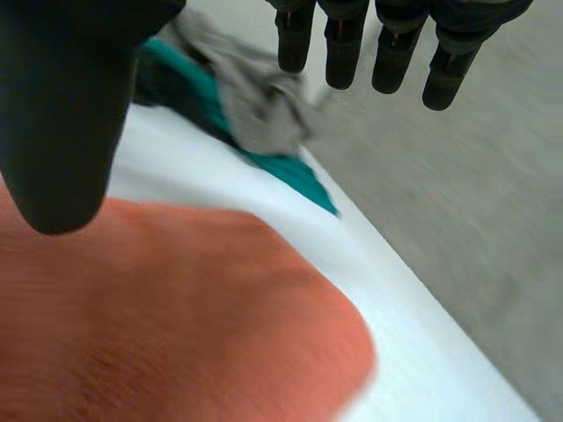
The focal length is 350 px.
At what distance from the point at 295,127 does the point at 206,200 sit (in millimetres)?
280

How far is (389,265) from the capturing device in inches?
23.80

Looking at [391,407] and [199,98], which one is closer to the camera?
[391,407]

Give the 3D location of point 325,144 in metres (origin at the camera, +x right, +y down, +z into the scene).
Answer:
(0.119, -0.162, 0.886)

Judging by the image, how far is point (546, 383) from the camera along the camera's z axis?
20.22 inches

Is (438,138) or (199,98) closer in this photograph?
(199,98)

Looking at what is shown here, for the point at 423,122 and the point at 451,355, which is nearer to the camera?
the point at 451,355

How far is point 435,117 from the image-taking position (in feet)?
2.29

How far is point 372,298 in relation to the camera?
0.44 meters

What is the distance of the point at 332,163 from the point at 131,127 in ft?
1.83

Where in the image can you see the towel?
(177, 326)

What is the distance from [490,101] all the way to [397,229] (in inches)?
11.54

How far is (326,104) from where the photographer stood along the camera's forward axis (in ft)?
2.98

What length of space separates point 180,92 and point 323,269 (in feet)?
1.03

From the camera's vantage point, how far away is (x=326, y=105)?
0.91 meters

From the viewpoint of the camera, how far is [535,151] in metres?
0.57

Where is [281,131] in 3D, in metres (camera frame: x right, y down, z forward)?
(0.006, -0.125, 0.564)

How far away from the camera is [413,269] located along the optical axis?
0.67 metres
